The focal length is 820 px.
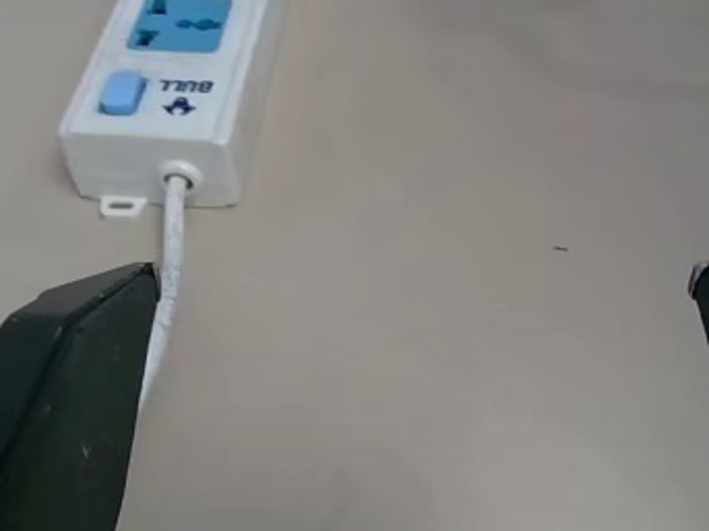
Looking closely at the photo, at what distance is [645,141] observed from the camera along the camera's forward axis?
0.301 m

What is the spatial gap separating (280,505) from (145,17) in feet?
0.578

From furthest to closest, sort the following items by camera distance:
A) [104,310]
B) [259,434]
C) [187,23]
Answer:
[187,23] → [259,434] → [104,310]

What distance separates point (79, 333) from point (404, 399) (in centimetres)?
17.1

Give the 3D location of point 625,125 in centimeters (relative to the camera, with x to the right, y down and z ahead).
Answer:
(10.2, -5.3, 30.6)

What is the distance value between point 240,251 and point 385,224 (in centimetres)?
5.0

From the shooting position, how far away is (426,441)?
232 millimetres

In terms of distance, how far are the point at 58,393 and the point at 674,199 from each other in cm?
25.6

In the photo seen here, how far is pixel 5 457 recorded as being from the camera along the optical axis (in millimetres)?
62

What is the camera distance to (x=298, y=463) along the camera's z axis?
22.7 cm

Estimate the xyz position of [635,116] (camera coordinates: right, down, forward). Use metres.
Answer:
(0.107, -0.057, 0.308)

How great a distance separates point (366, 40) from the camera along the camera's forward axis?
33.6 cm

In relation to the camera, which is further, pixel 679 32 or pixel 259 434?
pixel 679 32

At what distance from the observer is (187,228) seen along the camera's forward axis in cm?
27.5

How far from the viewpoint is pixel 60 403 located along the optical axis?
70 millimetres

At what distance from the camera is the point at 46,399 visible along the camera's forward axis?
2.68 inches

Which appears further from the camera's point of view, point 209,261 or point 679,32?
point 679,32

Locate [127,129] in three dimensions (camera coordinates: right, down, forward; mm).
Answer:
(-72, -43, 254)

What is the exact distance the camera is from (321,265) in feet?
0.876

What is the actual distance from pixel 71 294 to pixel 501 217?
20.8 centimetres

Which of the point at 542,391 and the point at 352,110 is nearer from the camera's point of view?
the point at 542,391

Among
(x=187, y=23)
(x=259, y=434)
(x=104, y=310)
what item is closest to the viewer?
(x=104, y=310)
